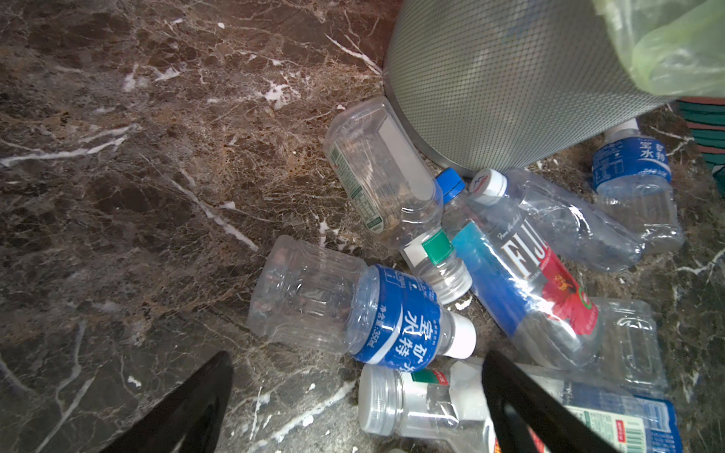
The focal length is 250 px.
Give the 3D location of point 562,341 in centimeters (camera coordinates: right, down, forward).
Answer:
(15.8, 8.8, 19.4)

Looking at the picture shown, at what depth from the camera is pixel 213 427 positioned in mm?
83

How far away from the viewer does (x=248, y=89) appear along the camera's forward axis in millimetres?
241

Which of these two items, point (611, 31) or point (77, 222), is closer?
point (611, 31)

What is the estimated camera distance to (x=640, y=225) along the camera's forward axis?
0.27 meters

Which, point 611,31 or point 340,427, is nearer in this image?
point 611,31

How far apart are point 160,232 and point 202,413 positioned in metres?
0.16

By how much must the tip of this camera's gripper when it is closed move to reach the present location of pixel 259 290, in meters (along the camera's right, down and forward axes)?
(-0.054, -0.012, 0.053)

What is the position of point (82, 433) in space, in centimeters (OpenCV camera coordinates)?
(-16.6, 12.3, 15.5)

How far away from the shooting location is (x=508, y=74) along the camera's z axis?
179mm

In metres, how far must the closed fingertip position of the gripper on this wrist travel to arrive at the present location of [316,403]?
0.13

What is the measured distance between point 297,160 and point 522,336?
24.6cm

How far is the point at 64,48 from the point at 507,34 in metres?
0.34

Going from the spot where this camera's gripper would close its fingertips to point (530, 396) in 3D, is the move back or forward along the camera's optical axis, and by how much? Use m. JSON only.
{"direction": "back", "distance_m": 0.024}

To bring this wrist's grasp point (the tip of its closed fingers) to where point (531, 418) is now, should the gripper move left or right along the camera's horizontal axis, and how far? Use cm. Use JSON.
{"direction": "right", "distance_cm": 4.9}

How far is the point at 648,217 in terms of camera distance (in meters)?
0.27

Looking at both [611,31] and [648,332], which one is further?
[648,332]

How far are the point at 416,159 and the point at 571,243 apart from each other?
0.605 feet

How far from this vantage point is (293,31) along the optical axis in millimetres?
272

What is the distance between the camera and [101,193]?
0.618ft

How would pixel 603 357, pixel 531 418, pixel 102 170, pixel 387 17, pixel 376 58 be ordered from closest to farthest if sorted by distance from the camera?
pixel 531 418, pixel 102 170, pixel 603 357, pixel 376 58, pixel 387 17

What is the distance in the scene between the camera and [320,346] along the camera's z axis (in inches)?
6.45

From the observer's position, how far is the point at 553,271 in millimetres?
200

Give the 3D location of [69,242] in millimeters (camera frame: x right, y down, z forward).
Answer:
(-198, 16, 176)

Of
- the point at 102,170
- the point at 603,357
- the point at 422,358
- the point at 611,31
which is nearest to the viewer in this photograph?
the point at 611,31

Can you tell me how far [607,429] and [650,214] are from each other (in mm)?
223

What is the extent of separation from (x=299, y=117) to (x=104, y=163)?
0.513 ft
